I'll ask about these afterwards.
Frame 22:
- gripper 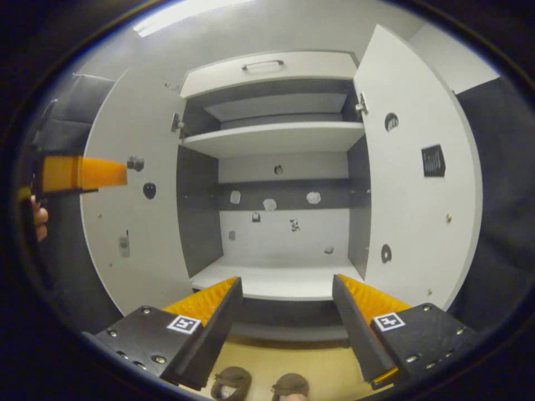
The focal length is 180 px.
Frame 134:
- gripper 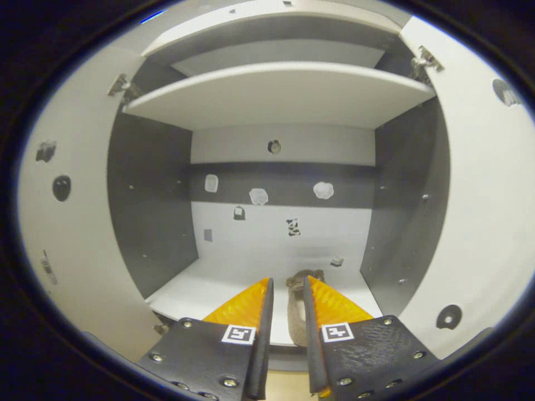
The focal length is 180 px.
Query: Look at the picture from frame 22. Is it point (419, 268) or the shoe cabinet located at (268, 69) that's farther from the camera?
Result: The shoe cabinet located at (268, 69).
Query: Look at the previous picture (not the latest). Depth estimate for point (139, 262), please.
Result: 27.4cm.
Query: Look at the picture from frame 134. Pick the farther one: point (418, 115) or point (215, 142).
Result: Point (215, 142).
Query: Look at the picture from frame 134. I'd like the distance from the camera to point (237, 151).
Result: 44.2cm.
